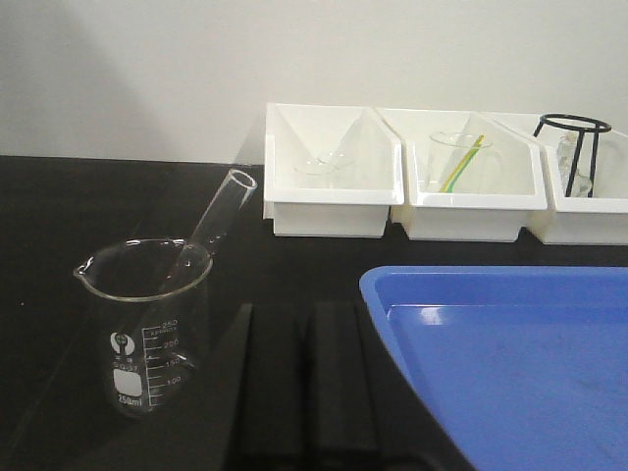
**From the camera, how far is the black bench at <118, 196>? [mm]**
648

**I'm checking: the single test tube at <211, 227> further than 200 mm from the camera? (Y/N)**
Y

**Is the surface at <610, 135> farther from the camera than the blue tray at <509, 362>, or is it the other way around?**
surface at <610, 135>

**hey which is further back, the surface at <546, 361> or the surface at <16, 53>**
surface at <16, 53>

